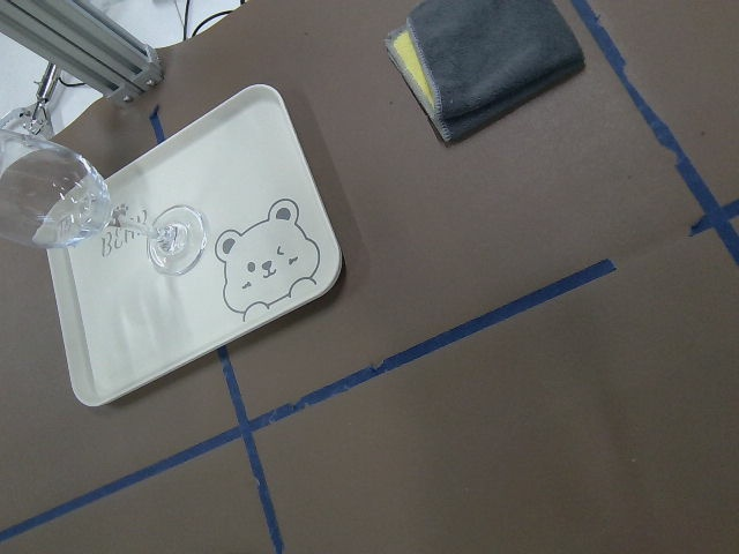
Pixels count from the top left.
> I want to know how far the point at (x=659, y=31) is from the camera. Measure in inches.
15 inches
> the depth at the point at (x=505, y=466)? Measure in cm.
38 centimeters
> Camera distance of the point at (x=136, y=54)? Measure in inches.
21 inches
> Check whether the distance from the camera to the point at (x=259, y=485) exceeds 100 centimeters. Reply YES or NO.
NO
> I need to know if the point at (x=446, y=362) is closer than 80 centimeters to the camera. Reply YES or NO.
YES
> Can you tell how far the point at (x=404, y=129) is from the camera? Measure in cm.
46 centimeters
